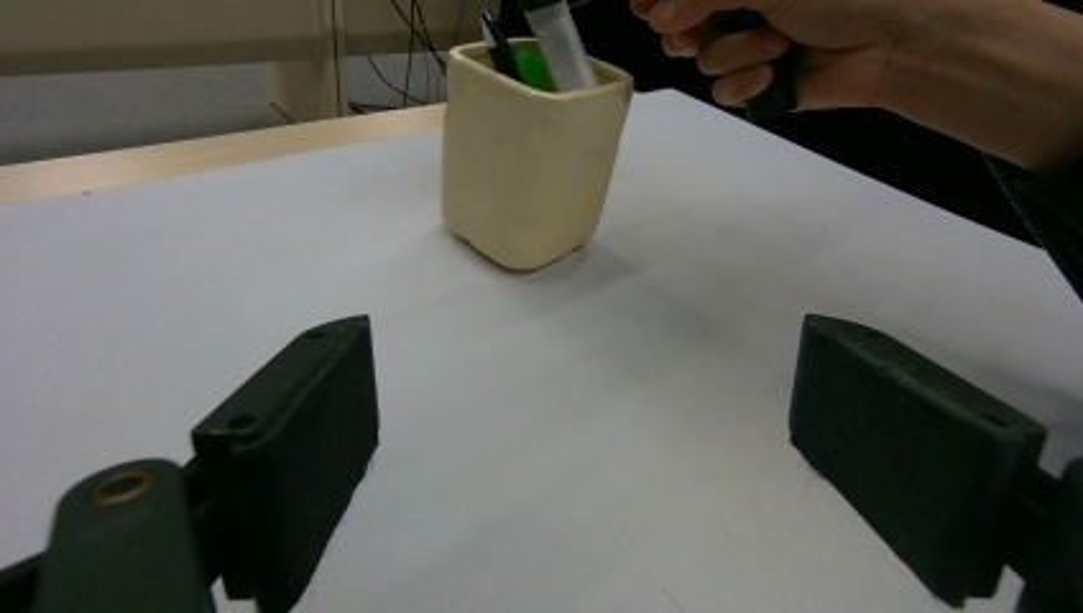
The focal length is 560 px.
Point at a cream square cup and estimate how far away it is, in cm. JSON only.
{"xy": [532, 139], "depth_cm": 27.5}
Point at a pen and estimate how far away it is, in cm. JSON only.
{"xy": [501, 62], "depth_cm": 29.4}
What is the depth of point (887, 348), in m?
0.082
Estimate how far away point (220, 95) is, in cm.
202.7
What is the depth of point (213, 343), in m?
0.255
